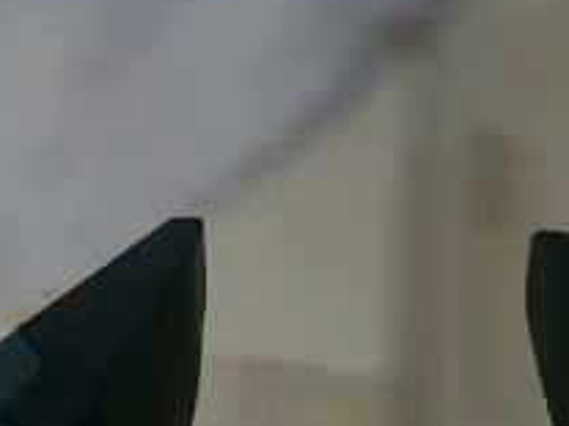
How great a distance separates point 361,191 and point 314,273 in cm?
2.4

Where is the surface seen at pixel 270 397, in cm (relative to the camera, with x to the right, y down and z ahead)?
(-0.3, 3.5, 17.8)

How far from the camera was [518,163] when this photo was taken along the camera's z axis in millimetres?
213

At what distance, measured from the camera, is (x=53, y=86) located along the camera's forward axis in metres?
0.204

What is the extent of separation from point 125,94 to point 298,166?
1.71 inches

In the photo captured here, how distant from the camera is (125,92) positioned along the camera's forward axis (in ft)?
0.675

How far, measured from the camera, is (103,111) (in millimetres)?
202

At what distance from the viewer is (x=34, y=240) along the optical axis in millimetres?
185

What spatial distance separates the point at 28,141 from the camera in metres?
0.196

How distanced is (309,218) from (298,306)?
0.068 feet

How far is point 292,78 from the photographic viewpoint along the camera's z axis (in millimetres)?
215

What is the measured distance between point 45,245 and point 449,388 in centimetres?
8.7

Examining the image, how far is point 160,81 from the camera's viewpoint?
0.209 meters

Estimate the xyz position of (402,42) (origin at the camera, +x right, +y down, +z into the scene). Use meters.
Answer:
(0.031, -0.044, 0.227)

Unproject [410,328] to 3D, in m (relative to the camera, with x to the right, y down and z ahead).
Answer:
(0.026, 0.023, 0.189)

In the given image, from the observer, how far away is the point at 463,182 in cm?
20.8
